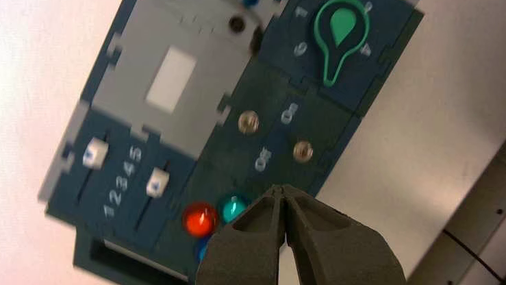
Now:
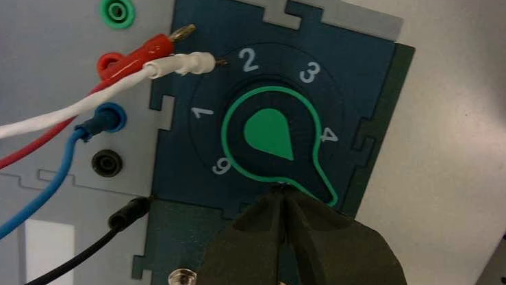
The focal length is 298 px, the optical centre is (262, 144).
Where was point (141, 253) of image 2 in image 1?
[230, 92]
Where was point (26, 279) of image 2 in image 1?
[150, 89]
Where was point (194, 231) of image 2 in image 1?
[268, 87]
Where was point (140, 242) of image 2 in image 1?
[234, 84]
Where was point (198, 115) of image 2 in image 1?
[299, 12]
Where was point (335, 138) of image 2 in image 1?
[369, 52]
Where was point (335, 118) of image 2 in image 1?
[372, 39]
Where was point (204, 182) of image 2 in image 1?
[286, 55]
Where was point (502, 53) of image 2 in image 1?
[475, 67]
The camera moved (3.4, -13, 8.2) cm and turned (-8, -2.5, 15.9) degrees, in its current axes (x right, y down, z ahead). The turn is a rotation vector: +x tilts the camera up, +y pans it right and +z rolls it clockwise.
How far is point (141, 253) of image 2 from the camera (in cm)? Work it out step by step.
Match in image 1: (230, 92)
Lens distortion: small
Without the rotation = (230, 92) rotated by (8, 2.5, -15.9) degrees = (223, 58)
Parallax in y = 58 - 253 = -195 px
Pixels from centre = 58 - 144 = -86 px
Depth = (focal length * move down - pixels from centre * move ahead) / parallax = (298 * (-13) - (-86) * 8.2) / (-195) = (-3874 - (-705.2)) / (-195) = -3168.8 / (-195) = 16.3 cm
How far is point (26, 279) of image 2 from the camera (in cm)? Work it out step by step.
Match in image 1: (150, 89)
Lens distortion: small
Without the rotation = (150, 89) rotated by (8, 2.5, -15.9) degrees = (145, 78)
Parallax in y = 78 - 279 = -201 px
Pixels from centre = 78 - 144 = -66 px
Depth = (focal length * move down - pixels from centre * move ahead) / parallax = (298 * (-13) - (-66) * 8.2) / (-201) = (-3874 - (-541.2)) / (-201) = -3332.8 / (-201) = 16.6 cm
